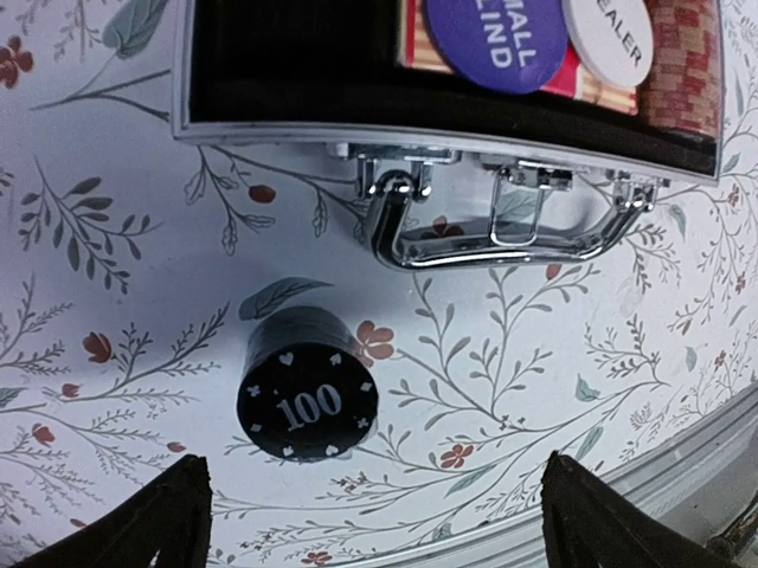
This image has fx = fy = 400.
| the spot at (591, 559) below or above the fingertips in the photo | Below. |
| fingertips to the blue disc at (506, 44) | 4 cm to the right, 10 cm up, 5 cm forward. |
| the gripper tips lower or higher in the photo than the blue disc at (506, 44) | Lower. |
